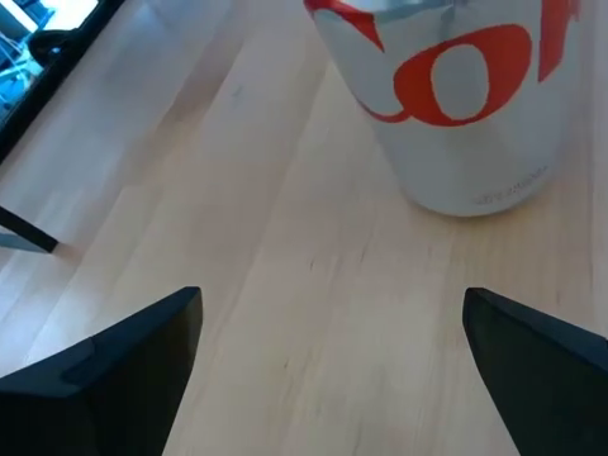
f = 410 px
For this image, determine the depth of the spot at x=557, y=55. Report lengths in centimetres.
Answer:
12.2 centimetres
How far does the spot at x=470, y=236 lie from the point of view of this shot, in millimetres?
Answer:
166 millimetres
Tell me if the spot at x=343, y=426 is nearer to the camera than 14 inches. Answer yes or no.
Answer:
Yes
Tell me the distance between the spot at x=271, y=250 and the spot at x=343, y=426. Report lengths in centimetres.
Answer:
9.0 centimetres
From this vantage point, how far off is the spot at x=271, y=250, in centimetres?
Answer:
20.6 centimetres
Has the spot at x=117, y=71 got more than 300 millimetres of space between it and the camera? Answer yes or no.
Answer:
Yes
